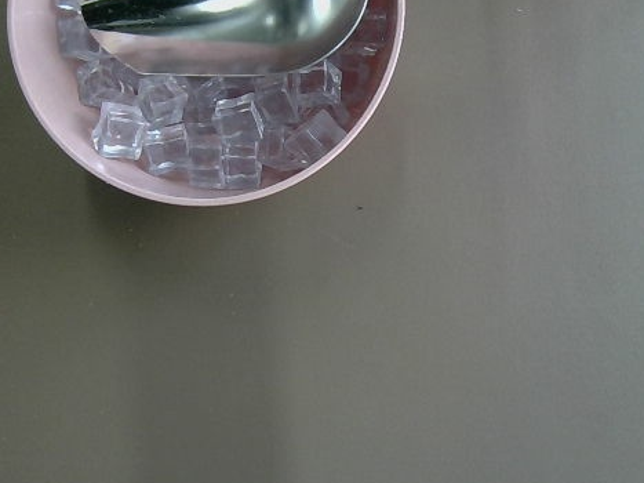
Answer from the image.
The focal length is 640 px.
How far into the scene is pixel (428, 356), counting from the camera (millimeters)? 404 mm.
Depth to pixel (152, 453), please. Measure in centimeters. 41.1 cm.
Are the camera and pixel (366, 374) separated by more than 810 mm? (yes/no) No.
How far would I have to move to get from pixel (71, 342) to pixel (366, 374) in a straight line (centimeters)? 19.1 cm.
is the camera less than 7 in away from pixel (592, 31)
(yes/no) No.
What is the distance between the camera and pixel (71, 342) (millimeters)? 418 mm.
